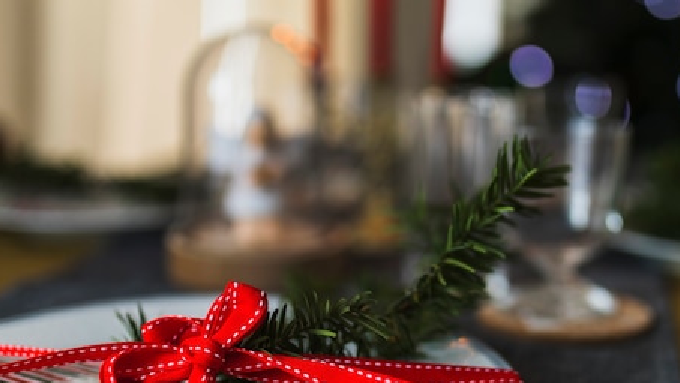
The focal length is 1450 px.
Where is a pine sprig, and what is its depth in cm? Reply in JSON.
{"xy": [409, 305], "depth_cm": 77.0}
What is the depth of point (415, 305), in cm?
76.9
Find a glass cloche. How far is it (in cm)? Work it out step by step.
Location: (254, 164)
Opposite edges: (248, 281), (263, 29)
Span in pixels = sqrt((263 - 248)^2 + (281 - 29)^2) = 252 px
Real span: about 19.7 cm
Depth = focal length * real span / span in pixels = 1450 * 19.7 / 252 = 113.4 cm
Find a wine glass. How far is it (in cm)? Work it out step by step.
Location: (566, 212)
Opposite edges: (542, 329), (596, 77)
Span in pixels = sqrt((596 - 542)^2 + (329 - 77)^2) = 258 px
Real span: about 16.9 cm
Depth = focal length * real span / span in pixels = 1450 * 16.9 / 258 = 95.0 cm
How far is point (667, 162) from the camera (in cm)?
111.7
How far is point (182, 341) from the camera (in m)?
0.73
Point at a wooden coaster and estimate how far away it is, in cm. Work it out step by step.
Location: (574, 331)
Opposite edges: (484, 325), (655, 319)
Span in pixels = sqrt((655 - 484)^2 + (325 - 319)^2) = 171 px
Real span: about 10.8 cm
Depth = focal length * real span / span in pixels = 1450 * 10.8 / 171 = 91.6 cm
